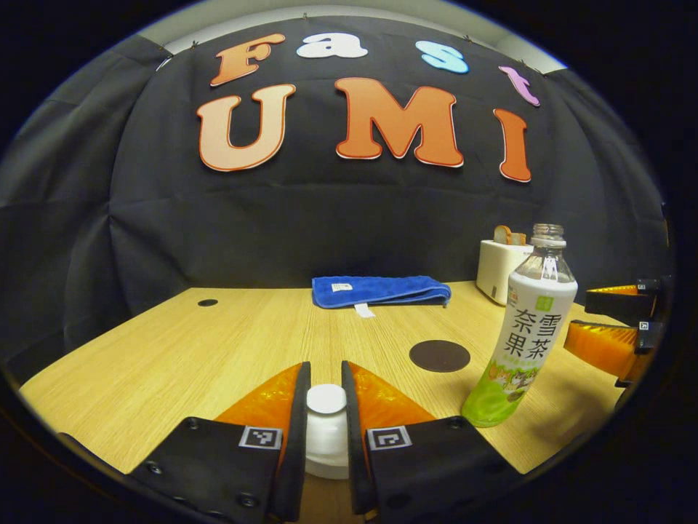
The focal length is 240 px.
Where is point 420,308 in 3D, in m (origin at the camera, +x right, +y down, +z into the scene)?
(0.164, 0.119, 0.500)

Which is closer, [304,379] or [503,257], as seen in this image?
[304,379]

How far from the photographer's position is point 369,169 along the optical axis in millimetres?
572

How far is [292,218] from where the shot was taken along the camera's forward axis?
60.2cm

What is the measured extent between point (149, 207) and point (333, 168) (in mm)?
574

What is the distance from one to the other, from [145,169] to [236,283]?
1.737 feet

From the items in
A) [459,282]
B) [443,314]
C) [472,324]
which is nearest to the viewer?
[472,324]

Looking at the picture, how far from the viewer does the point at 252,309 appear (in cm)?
50.8

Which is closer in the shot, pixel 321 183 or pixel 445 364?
pixel 445 364

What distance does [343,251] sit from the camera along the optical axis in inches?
25.18

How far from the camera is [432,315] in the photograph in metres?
0.46

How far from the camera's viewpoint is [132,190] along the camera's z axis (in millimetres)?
453

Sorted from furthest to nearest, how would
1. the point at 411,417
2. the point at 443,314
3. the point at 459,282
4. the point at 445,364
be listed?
the point at 459,282 → the point at 443,314 → the point at 445,364 → the point at 411,417

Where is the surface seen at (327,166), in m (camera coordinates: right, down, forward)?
(-0.051, -0.287, 0.566)

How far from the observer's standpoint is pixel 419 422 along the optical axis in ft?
0.25

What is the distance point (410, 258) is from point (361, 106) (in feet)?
1.68

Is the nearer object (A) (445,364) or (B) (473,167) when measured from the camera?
(A) (445,364)

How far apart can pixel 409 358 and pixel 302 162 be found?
566 millimetres

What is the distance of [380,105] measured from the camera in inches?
19.94

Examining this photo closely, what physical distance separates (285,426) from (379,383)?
0.06 meters

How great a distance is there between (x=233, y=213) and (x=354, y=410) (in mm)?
625

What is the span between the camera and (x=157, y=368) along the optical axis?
0.22 metres

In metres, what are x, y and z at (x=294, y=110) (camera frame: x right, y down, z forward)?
(-0.136, -0.480, 0.507)
